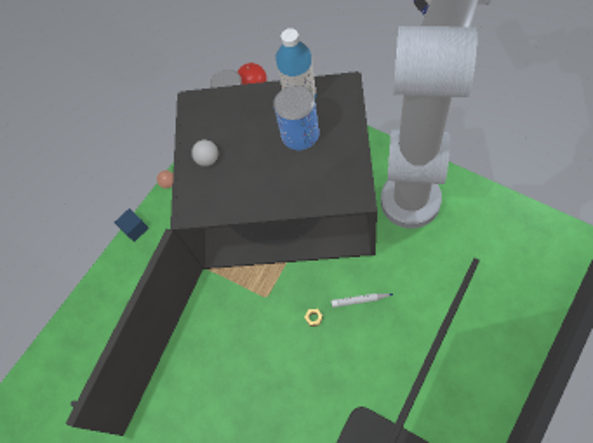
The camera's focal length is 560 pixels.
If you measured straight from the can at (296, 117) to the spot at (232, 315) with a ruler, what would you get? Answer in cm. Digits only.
45.5
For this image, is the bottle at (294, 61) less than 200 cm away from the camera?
yes
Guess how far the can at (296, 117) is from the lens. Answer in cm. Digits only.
98.9
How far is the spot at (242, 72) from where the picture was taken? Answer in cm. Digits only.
137.7
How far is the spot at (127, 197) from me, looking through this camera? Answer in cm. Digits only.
234.1
